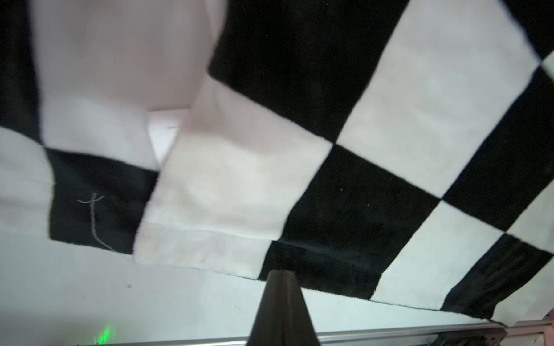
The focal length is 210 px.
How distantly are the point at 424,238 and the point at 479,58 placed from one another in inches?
6.96

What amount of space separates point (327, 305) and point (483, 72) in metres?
0.270

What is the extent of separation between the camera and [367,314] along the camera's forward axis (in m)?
0.282

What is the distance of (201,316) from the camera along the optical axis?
217mm

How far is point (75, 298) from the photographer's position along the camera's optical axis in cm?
17.6

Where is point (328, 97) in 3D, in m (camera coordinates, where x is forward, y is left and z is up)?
(0.147, -0.037, 0.051)

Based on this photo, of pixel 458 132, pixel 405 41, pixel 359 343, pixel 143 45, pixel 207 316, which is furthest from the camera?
pixel 359 343

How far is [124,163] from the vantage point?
0.460 feet

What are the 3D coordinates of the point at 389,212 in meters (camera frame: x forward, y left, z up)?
(0.206, -0.112, -0.037)

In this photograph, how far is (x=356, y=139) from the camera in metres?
0.167

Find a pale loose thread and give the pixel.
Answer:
[92,215]

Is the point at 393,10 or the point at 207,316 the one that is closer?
the point at 393,10

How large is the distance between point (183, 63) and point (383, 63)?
13.7cm

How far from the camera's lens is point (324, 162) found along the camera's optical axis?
168 mm

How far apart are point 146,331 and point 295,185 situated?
0.199 m

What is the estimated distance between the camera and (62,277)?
166mm

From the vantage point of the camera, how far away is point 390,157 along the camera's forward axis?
180mm

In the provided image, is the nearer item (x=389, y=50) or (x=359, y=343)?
(x=389, y=50)
